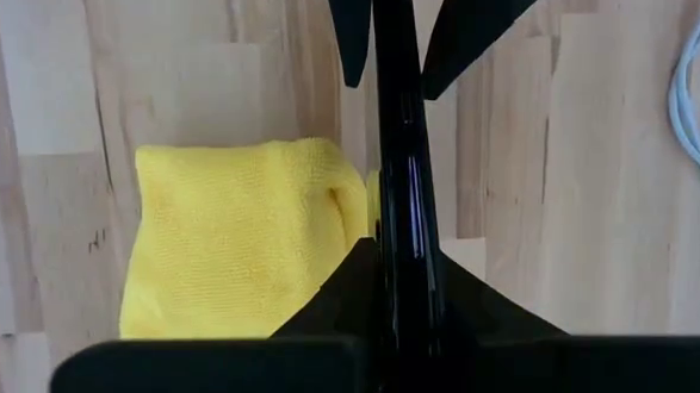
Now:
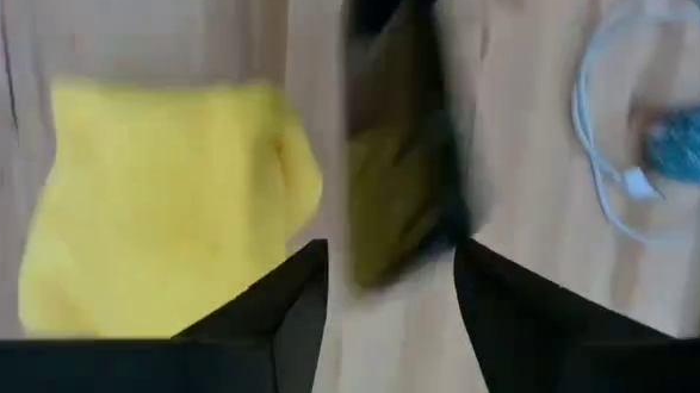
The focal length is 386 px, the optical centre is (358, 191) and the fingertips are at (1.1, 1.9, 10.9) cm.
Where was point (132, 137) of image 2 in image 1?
[203, 195]
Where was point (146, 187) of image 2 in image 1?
[216, 240]
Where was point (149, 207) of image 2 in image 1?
[220, 259]
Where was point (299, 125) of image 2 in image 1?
[354, 172]
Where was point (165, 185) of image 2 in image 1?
[232, 237]
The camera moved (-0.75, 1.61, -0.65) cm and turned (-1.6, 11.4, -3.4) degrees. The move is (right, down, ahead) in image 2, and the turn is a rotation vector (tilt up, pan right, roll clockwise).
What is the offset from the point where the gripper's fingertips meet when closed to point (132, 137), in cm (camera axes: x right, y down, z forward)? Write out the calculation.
In image 1: (203, 195)
Lens distortion: small
With the camera's turn undone = (203, 195) rotated by (1.6, -11.4, 3.4) degrees = (105, 171)
Shift in y = 171 - 137 = 34 px
Pixels from centre = 171 - 191 = -20 px
Depth = (focal length * move down - pixels from centre * move ahead) / shift = (386 * 1.61 - (-20) * (-0.65)) / 34 = (621.46 - 13) / 34 = 608.46 / 34 = 17.9 cm
Right of the camera = (x - centre x) * depth / focal length = (132 - 358) * 17.9 / 386 = -10.5 cm
Down from the camera = (y - centre y) * depth / focal length = (137 - 191) * 17.9 / 386 = -2.5 cm
Offset = (right, down, depth) - fingertips = (-10.5, -2.5, 17.9) - (1.1, 1.9, 10.9) = (-11.6, -4.4, 7.0) cm
Would closing now pinch that exact spot? no
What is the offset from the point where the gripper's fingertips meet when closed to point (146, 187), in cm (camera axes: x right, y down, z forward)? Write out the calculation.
In image 1: (216, 240)
Lens distortion: small
With the camera's turn undone = (216, 240) rotated by (1.6, -11.4, 3.4) degrees = (118, 222)
Shift in y = 222 - 187 = 35 px
Pixels from centre = 222 - 191 = 31 px
Depth = (focal length * move down - pixels from centre * move ahead) / shift = (386 * 1.61 - 31 * (-0.65)) / 35 = (621.46 - (-20.15)) / 35 = 641.61 / 35 = 18.3 cm
Right of the camera = (x - centre x) * depth / focal length = (146 - 358) * 18.3 / 386 = -10.1 cm
Down from the camera = (y - centre y) * depth / focal length = (187 - 191) * 18.3 / 386 = -0.2 cm
Offset = (right, down, depth) - fingertips = (-10.1, -0.2, 18.3) - (1.1, 1.9, 10.9) = (-11.2, -2.1, 7.4) cm
Would closing now pinch that exact spot? no
